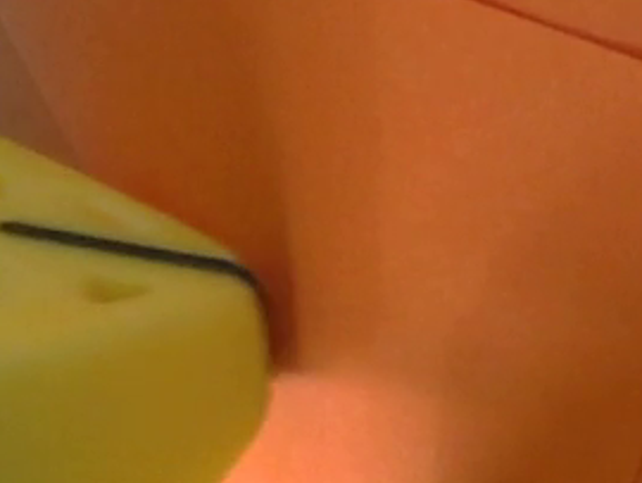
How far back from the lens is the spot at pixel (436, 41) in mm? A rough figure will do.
70
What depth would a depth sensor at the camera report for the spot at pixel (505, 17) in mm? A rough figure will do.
66
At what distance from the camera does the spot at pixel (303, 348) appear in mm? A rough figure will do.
89
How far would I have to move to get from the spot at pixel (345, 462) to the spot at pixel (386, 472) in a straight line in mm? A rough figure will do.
5
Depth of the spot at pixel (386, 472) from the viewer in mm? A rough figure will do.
88
